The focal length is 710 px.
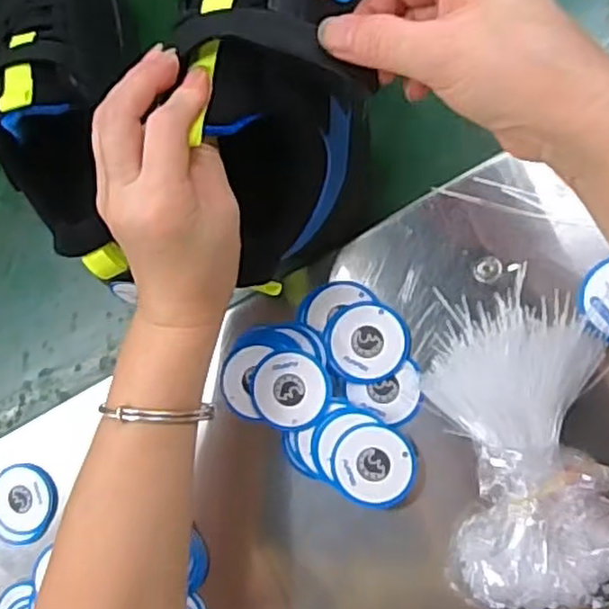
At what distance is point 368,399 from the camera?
1.456ft

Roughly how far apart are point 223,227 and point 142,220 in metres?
0.046

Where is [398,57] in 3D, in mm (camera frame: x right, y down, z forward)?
(37, -101, 300)

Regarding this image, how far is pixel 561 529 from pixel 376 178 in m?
0.236

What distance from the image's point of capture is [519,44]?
27.6 cm

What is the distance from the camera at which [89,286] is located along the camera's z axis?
0.528 m

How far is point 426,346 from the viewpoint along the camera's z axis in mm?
440

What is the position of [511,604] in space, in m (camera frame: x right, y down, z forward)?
(0.111, 0.163, 0.388)

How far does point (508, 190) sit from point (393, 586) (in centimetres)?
34.0

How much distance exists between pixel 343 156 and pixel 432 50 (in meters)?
0.130

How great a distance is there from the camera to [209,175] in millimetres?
353

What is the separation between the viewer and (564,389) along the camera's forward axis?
0.393 m

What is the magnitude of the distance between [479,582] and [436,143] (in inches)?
10.88

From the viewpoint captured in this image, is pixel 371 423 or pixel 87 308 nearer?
pixel 371 423

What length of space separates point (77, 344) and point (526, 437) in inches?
12.72

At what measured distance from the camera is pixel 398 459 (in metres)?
0.420

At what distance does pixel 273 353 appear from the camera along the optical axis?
1.447 ft

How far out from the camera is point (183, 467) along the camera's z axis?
385 mm

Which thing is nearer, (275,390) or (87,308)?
(275,390)

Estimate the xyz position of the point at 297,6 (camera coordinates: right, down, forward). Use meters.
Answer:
(-0.005, -0.149, 0.363)
